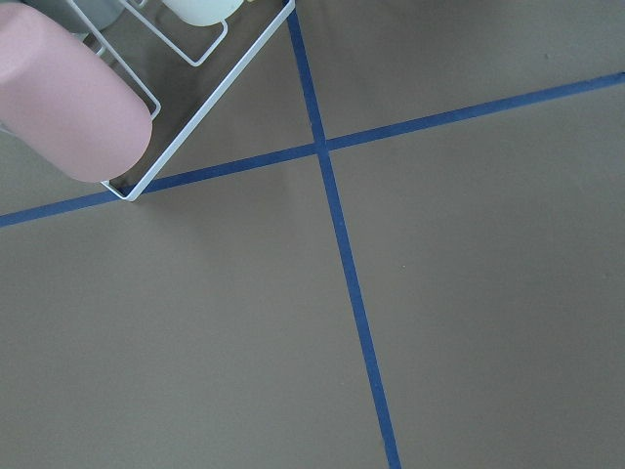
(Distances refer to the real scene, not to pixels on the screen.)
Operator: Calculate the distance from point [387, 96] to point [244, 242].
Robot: ~18 cm
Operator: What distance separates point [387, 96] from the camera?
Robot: ~39 cm
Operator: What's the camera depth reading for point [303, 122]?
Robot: ~39 cm
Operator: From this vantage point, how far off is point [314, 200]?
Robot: ~39 cm
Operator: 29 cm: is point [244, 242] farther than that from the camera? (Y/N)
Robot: Y
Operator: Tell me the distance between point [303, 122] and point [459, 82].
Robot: ~14 cm
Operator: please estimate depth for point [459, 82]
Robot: ~39 cm
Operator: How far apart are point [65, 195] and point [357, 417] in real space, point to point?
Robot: ~31 cm
